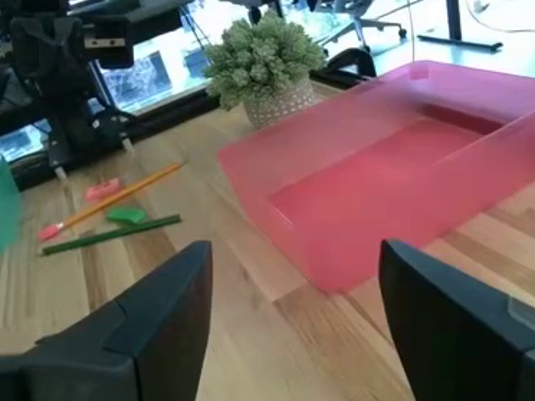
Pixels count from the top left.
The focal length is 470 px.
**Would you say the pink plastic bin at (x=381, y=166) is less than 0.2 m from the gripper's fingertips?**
no

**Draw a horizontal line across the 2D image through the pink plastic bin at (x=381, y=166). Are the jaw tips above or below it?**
below

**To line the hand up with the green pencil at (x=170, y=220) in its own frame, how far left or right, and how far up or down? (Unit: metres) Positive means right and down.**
(-0.10, 0.16)

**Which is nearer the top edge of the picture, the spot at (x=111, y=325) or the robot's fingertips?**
the robot's fingertips

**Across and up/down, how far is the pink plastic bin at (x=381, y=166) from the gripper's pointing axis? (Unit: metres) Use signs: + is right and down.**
(0.11, 0.10)

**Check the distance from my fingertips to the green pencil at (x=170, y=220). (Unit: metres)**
0.40

